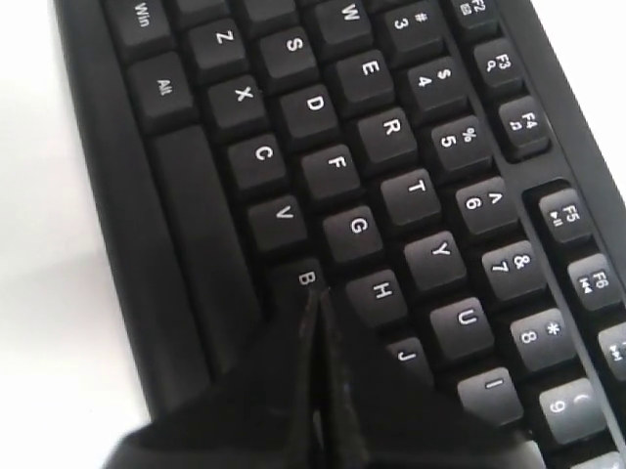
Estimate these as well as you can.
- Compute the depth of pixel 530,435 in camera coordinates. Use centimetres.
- 12.7 centimetres, roughly.
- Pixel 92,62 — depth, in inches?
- I'd estimate 5.8 inches.
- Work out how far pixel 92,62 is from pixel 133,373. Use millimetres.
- Best guess: 95 millimetres.
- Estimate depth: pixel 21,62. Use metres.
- Roughly 0.160 metres from the viewpoint.
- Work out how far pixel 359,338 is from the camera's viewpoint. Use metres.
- 0.089 metres from the camera.
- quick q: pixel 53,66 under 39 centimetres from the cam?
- yes
